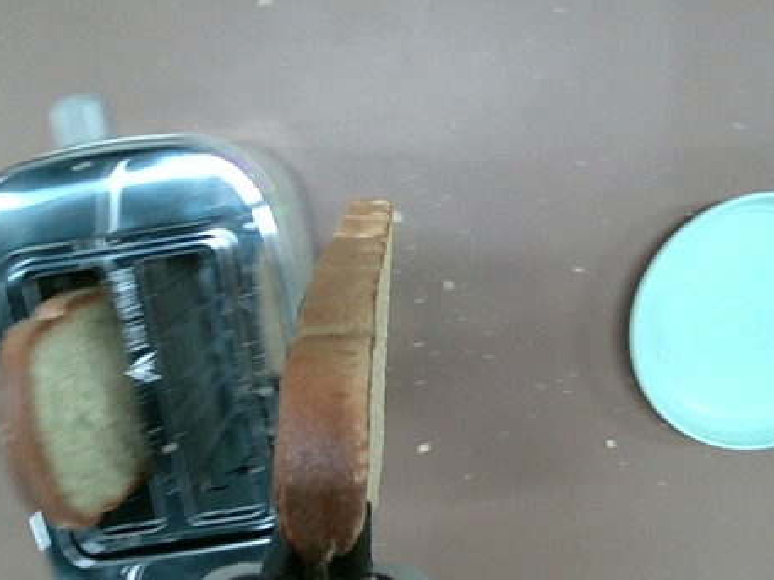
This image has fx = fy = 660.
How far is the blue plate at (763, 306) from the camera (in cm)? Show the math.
Physical span ≈ 19.9 cm
Edges: (762, 193), (762, 447)
Apparent span = 447 − 193 = 254 px
Depth = focal length × physical span / apparent span = 660 × 19.9 / 254 = 51.7 cm
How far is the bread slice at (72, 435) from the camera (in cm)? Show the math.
Physical span ≈ 10.6 cm
Edges: (41, 303), (94, 523)
Apparent span = √((94 − 41)² + (523 − 303)²) = 226 px
Depth = focal length × physical span / apparent span = 660 × 10.6 / 226 = 31.0 cm
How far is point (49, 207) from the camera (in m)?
0.30
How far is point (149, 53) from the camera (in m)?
0.46
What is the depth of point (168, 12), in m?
0.46
